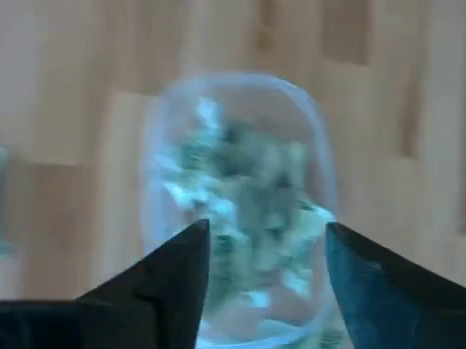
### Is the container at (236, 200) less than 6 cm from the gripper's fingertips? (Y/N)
N.

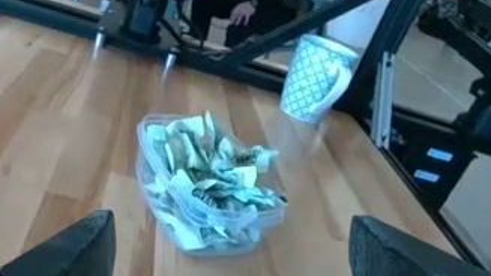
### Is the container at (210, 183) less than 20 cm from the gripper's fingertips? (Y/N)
N.

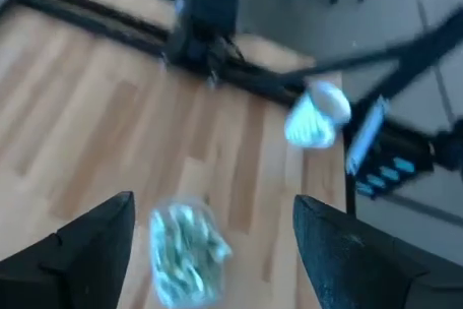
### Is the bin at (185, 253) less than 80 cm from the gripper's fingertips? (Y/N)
Y.

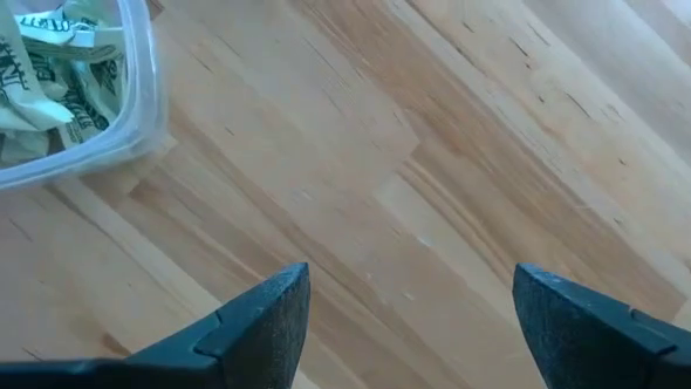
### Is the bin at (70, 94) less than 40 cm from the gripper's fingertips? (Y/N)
Y.

